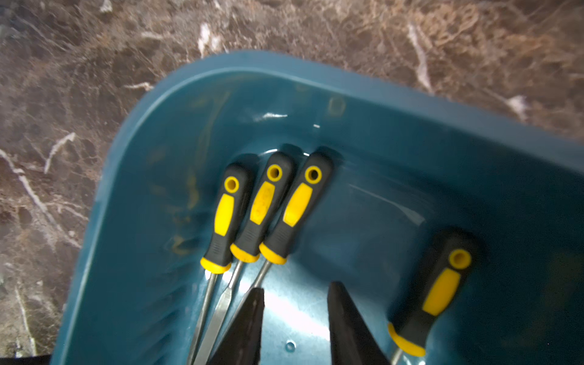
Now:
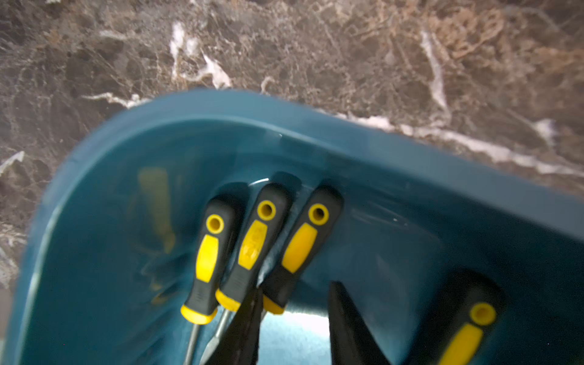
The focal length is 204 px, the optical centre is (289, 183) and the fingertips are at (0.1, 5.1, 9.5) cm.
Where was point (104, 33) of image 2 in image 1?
[145, 34]
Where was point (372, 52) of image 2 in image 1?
[366, 43]
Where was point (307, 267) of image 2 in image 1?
[304, 222]
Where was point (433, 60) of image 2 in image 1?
[418, 48]
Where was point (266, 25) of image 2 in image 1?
[277, 23]
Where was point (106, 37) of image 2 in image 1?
[146, 37]
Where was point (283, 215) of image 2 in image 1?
[289, 178]
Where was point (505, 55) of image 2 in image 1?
[480, 42]
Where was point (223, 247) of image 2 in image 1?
[237, 205]
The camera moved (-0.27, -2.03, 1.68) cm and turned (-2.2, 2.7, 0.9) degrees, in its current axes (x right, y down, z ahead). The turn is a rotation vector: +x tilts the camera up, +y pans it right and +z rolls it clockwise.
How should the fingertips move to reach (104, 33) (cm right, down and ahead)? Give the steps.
In image 1: (145, 34)
Lens distortion: small
Corrected for the turn = (145, 34) rotated by (2.2, -2.7, -0.9) degrees = (123, 18)
Parallax in x = 123 - 104 = 19 px
Pixels from centre = 123 - 289 = -166 px
Depth = (focal length × move right - pixels from centre × move ahead) / parallax = (204 × (-0.27) - (-166) × 1.68) / 19 = (-55.08 - (-278.88)) / 19 = 223.8 / 19 = 11.8 cm
Right of the camera ≈ -10.7 cm
Down from the camera ≈ -8.1 cm
From the fingertips = (right, down, depth) - fingertips = (-10.7, -8.1, 11.8) - (0.1, 5.1, 9.5) = (-10.8, -13.2, 2.3) cm
Would the fingertips close on that exact spot? no
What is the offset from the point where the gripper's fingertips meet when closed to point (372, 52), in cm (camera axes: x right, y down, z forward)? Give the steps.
In image 1: (366, 43)
Lens distortion: small, but non-square pixels can throw off triangulation
Estimated depth ≈ 9.7 cm
Right of the camera ≈ 3.9 cm
Down from the camera ≈ -5.8 cm
From the fingertips = (right, down, depth) - fingertips = (3.9, -5.8, 9.7) - (0.1, 5.1, 9.5) = (3.8, -10.9, 0.2) cm
Would the fingertips close on that exact spot? no
